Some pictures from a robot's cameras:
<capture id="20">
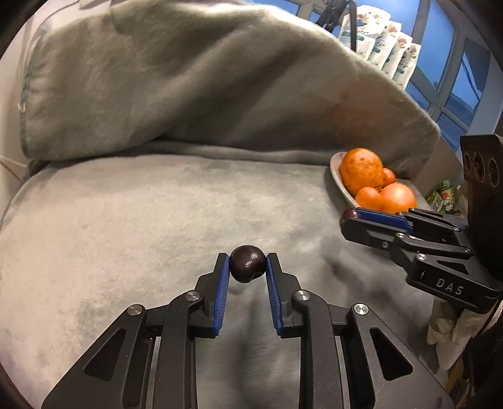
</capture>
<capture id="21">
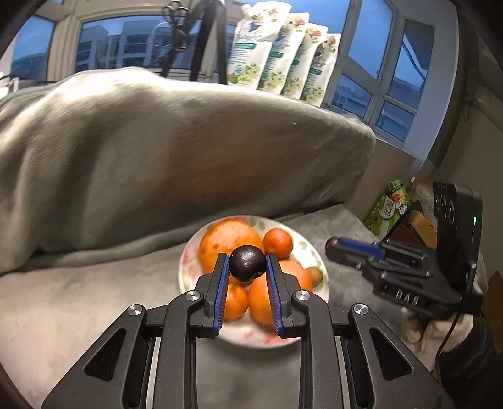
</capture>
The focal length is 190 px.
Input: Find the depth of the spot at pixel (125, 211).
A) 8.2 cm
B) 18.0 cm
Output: B
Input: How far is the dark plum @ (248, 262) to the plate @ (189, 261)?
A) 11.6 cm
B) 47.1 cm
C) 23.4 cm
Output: A
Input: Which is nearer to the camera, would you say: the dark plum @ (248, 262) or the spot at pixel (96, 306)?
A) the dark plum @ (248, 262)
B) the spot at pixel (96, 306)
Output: A
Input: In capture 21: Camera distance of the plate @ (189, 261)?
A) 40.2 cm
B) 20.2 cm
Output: B
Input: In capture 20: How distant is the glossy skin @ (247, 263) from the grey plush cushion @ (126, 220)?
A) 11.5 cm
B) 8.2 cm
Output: A
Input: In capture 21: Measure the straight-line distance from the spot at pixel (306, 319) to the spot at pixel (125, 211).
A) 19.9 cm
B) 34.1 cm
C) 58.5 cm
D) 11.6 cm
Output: A
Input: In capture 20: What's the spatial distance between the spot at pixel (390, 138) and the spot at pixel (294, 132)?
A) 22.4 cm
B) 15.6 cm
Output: A
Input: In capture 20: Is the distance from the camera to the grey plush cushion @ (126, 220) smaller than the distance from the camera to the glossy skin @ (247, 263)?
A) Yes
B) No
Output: B
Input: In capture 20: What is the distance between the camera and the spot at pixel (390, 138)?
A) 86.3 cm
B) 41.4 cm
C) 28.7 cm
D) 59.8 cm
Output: C
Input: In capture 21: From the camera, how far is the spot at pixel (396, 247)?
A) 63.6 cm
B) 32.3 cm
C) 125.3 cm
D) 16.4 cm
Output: D
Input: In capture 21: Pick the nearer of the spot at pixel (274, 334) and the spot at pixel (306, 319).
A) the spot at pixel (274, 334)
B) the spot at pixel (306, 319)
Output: B
